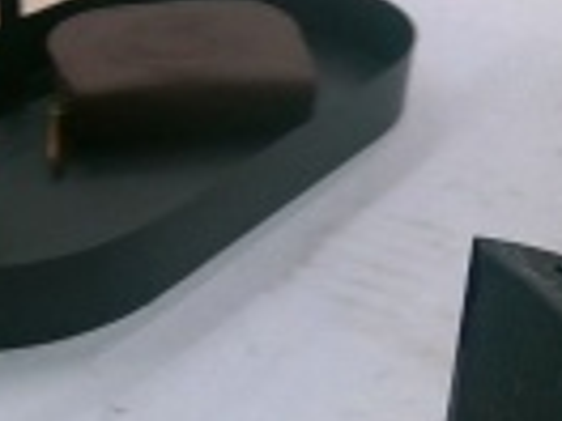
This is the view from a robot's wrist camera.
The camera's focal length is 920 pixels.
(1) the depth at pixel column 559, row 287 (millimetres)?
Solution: around 97 millimetres
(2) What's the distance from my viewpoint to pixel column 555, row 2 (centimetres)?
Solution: around 54.6 centimetres
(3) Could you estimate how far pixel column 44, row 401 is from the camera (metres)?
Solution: around 0.242 metres
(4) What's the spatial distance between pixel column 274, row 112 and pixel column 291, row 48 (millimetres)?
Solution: around 29 millimetres
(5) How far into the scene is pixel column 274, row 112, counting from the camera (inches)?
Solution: around 15.4 inches
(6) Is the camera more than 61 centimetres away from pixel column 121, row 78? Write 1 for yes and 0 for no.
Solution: 0
